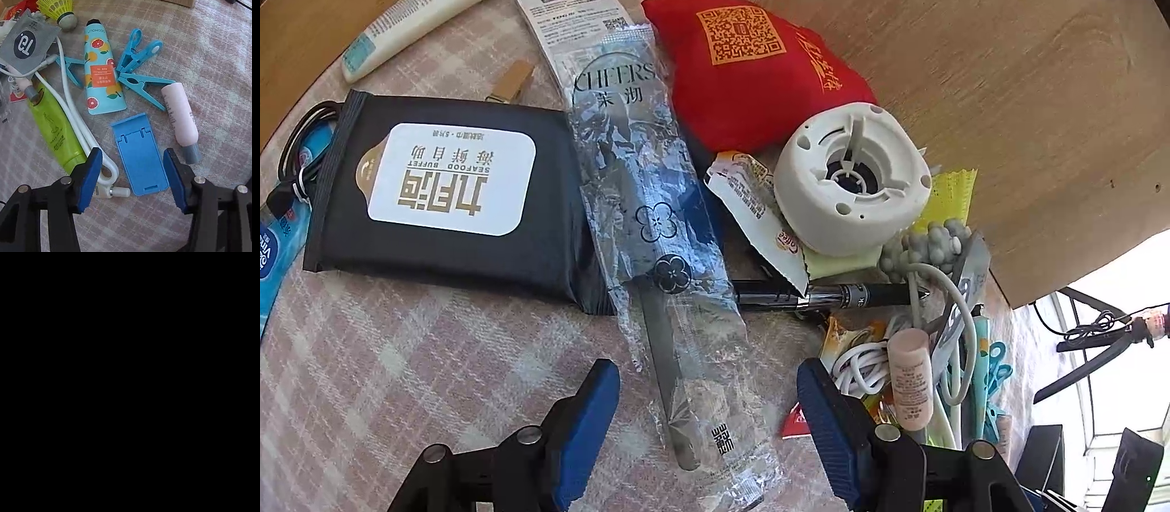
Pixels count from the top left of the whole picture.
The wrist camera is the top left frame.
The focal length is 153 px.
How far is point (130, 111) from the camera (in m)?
0.148
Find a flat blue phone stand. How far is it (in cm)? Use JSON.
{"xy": [139, 151], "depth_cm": 13.8}
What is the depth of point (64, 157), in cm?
13.4
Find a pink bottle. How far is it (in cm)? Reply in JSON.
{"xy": [179, 117], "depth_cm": 12.2}
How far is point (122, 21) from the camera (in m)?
0.163
